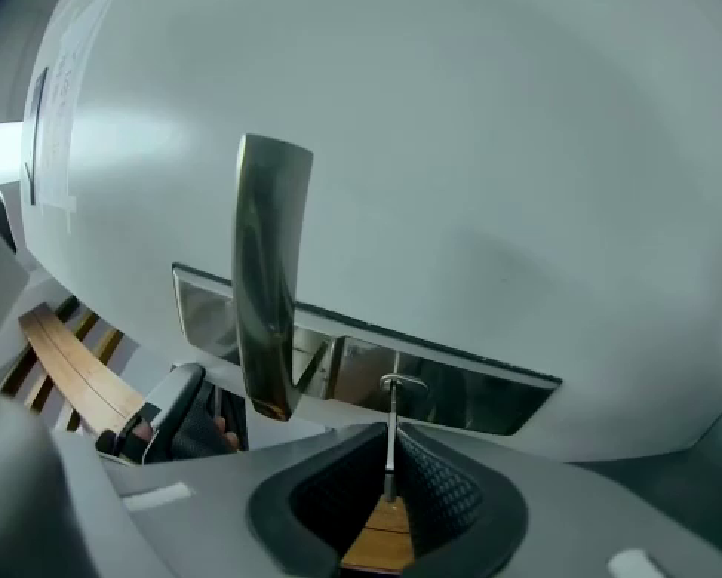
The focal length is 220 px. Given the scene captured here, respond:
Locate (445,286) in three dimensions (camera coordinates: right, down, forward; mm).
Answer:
(49, -2, 124)

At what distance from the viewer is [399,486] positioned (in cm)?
8.2

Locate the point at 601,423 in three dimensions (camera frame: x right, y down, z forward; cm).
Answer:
(25.2, 13.9, 12.8)

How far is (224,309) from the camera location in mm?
159

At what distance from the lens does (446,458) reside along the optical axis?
0.060m

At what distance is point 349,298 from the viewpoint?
140 mm

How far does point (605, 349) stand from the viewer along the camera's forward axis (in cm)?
10.7

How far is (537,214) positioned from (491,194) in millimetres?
29

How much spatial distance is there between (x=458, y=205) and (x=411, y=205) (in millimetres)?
25

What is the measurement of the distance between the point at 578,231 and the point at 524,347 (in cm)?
8.4

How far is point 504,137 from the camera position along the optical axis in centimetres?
8.9

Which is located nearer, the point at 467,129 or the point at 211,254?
the point at 467,129

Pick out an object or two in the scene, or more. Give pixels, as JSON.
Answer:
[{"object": "key", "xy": [392, 437]}, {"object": "handle", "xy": [267, 282]}, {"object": "brown tag", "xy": [383, 532]}, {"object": "steel lock plate", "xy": [478, 386]}]

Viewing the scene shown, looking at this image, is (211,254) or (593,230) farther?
(211,254)

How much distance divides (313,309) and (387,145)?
0.104m

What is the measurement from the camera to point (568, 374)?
122 millimetres

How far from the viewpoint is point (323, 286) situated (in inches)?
5.54
